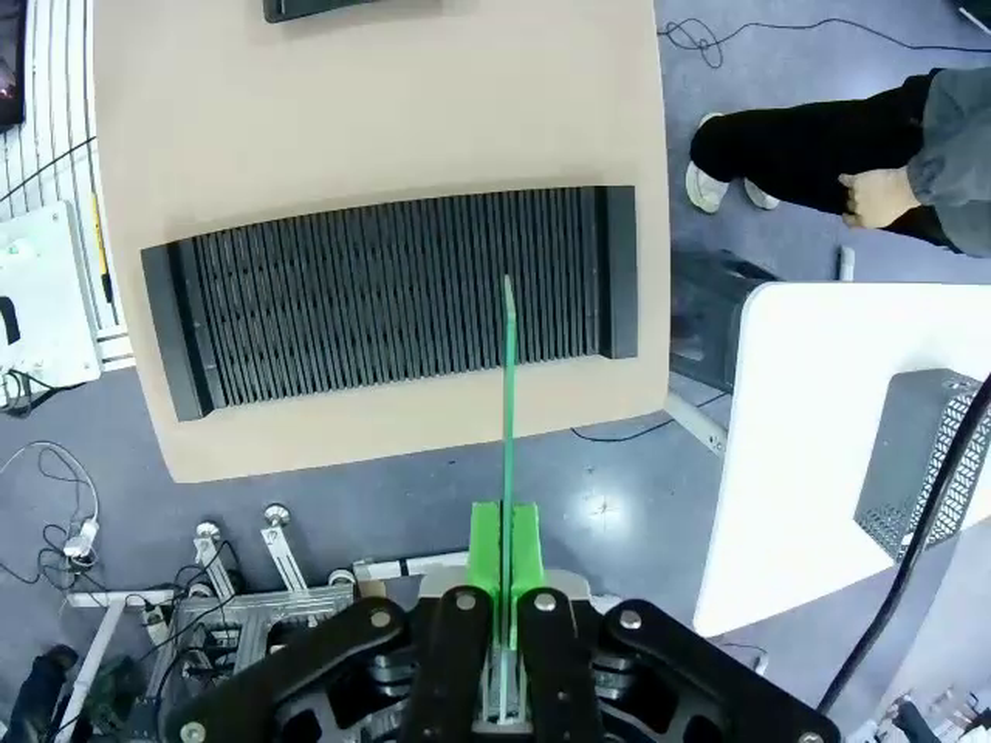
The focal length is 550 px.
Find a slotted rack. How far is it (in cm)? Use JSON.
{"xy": [389, 304], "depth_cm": 53.0}
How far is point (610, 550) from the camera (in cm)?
187.6
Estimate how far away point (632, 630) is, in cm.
9.4
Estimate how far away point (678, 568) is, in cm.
199.0
